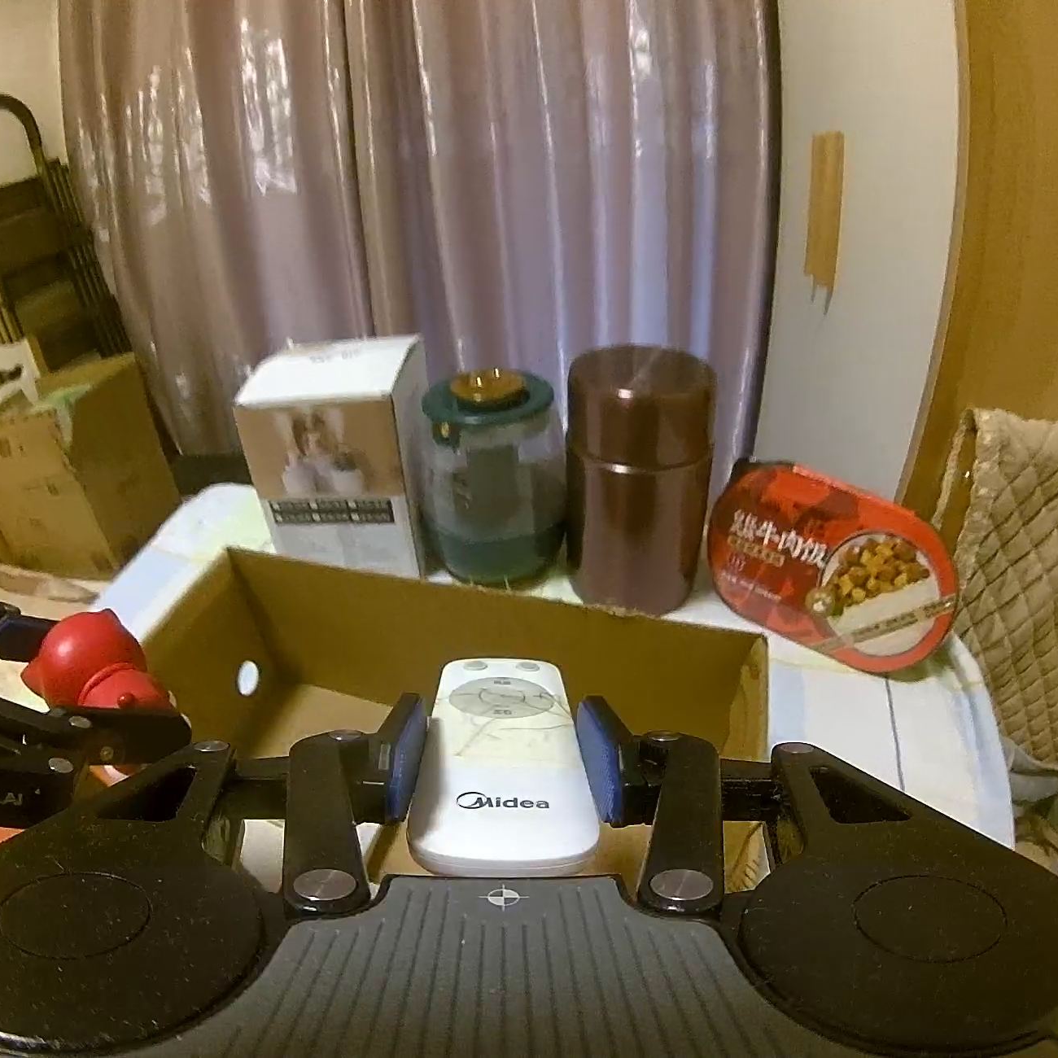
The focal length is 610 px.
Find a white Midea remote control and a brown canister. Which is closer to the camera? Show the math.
White Midea remote control: pixel (501, 795), depth ≈ 10.8 cm
Brown canister: pixel (641, 405), depth ≈ 38.1 cm
Comparison: 10.8 < 38.1
Closer: white Midea remote control
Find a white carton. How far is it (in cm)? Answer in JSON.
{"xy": [330, 417], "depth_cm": 42.8}
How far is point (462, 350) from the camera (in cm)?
131.6
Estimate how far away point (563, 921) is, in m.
0.053
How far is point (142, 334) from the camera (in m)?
1.518
